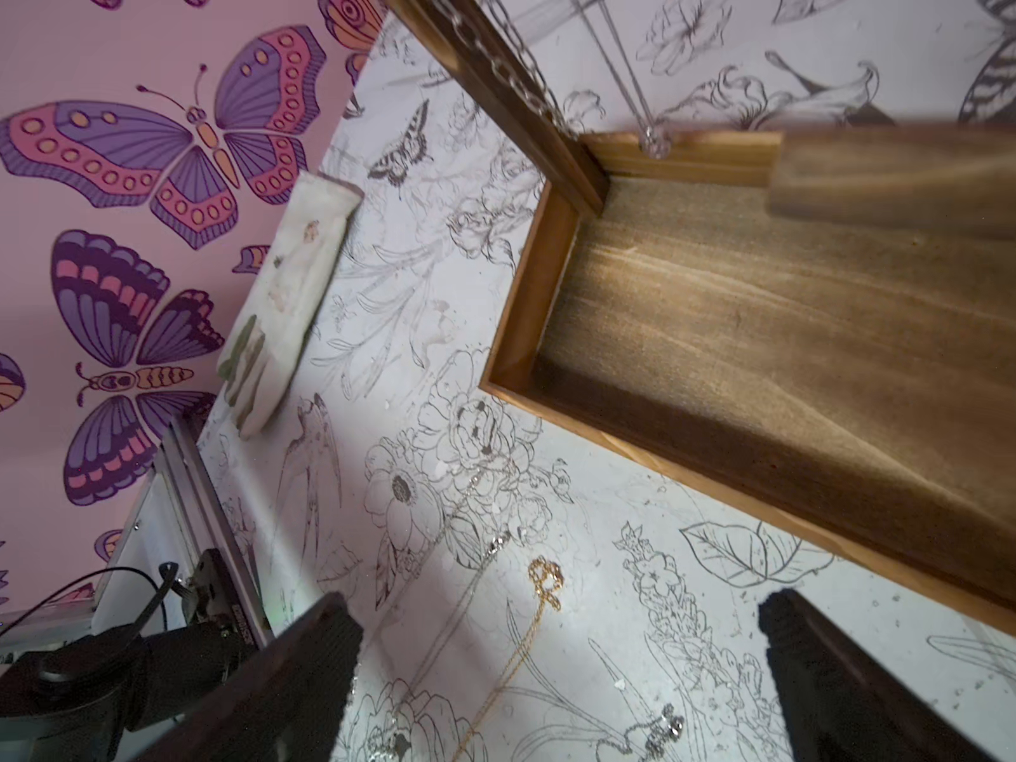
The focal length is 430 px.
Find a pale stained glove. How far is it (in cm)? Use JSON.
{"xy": [260, 353], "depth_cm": 45.1}
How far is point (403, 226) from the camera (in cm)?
37.7
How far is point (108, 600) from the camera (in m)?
0.561
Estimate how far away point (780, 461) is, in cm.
19.5
